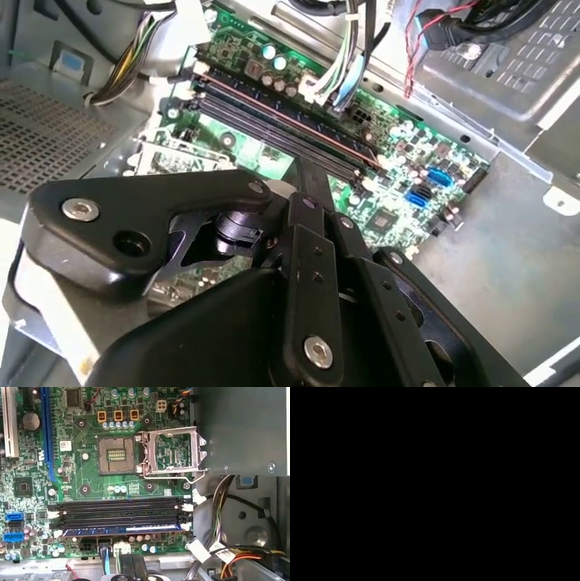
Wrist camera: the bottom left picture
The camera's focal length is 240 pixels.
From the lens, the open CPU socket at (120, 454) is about 27.5 centimetres away.
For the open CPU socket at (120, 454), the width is 4.0 centimetres.
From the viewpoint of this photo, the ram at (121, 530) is 26.4 centimetres away.
